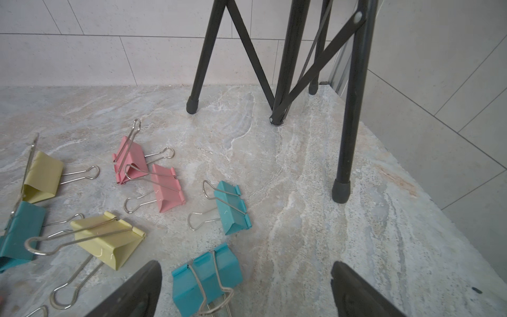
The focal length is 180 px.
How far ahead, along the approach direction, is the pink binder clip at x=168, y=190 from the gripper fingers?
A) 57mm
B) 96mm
B) 96mm
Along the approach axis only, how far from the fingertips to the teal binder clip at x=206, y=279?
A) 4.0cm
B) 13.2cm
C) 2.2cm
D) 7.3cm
C) 2.2cm
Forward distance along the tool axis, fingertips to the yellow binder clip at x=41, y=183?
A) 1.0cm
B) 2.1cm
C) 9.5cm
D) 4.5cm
C) 9.5cm
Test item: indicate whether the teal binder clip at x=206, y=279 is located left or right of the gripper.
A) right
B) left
B) left
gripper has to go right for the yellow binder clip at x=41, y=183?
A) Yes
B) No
B) No
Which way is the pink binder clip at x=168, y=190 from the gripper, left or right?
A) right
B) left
B) left
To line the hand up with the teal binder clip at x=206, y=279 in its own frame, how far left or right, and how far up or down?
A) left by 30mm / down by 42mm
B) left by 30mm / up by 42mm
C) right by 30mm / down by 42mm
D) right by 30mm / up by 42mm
A) left by 30mm / down by 42mm
